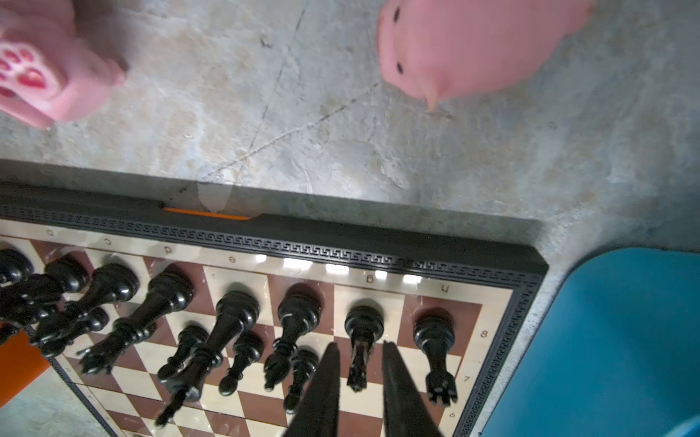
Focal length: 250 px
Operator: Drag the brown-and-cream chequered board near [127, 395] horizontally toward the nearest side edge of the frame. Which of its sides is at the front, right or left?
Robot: Left
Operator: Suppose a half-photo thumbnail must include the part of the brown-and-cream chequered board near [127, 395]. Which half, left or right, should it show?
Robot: Left
